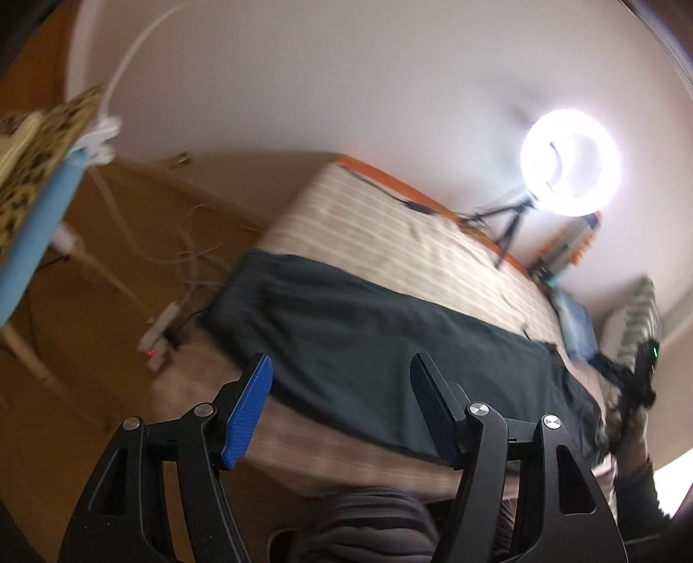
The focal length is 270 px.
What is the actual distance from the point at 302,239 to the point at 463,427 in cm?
31.7

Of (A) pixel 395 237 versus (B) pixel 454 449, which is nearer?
(B) pixel 454 449

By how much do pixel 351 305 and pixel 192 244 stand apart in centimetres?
60.8

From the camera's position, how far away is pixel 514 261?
2.189ft

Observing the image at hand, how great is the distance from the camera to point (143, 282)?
55.5 centimetres

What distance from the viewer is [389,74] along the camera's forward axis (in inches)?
17.48

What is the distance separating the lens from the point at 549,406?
0.344m

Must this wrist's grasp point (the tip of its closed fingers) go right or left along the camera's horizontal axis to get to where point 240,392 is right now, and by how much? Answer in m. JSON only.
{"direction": "left", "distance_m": 0.035}

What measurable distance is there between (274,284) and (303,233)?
0.122 meters

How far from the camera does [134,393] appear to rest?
1.349 feet

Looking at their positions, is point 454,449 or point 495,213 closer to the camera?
point 454,449

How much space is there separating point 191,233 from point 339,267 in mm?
588

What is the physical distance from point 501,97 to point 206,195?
905 millimetres

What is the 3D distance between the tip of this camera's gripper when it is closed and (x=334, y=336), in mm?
135

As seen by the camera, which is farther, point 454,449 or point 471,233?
point 471,233

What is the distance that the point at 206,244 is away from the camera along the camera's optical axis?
2.310 feet

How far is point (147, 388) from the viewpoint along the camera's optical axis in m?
0.429

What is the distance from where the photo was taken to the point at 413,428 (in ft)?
0.775

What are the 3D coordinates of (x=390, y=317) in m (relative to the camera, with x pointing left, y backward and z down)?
(-0.059, -0.309, 0.038)

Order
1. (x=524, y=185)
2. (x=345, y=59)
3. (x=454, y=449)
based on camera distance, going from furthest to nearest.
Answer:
(x=524, y=185) → (x=345, y=59) → (x=454, y=449)

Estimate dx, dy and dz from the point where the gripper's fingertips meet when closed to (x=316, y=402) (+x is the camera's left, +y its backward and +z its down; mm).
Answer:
(21, -87, 67)

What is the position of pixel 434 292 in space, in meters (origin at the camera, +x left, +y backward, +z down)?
(-0.144, -0.392, 0.010)

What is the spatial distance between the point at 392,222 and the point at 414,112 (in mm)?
292

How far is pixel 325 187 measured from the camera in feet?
1.501

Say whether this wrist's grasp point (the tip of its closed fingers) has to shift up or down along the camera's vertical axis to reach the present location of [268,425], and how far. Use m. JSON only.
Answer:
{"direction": "down", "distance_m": 0.087}

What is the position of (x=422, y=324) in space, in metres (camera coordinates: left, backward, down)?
(-0.104, -0.324, 0.049)

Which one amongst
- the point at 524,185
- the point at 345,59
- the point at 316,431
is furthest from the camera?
the point at 524,185
